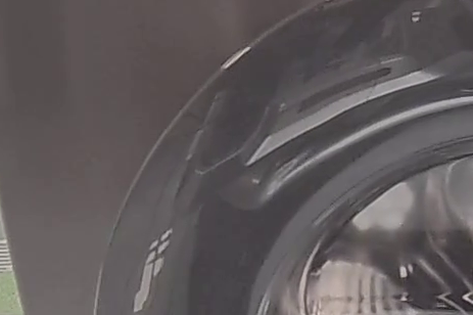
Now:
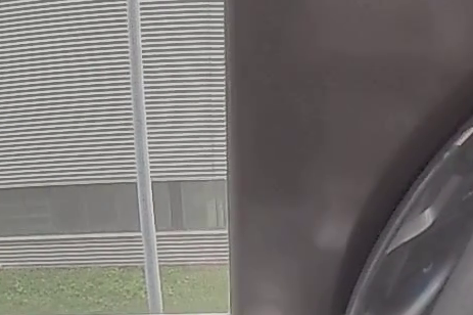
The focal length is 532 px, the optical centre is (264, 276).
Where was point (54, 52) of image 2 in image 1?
hidden
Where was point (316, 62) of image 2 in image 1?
[57, 72]
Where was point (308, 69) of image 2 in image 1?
[51, 79]
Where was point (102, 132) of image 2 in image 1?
hidden
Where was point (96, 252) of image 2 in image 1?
hidden
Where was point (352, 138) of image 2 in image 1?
[101, 141]
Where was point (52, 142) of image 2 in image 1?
hidden
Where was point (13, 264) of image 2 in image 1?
out of view
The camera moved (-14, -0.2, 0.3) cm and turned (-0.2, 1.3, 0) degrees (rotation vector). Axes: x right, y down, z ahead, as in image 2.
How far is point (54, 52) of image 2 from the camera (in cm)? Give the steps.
In image 1: hidden, so can't triangulate
Depth ≈ 93.0 cm
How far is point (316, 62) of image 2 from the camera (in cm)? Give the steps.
In image 1: (57, 72)
Lens distortion: too large to triangulate
Depth ≈ 25.2 cm
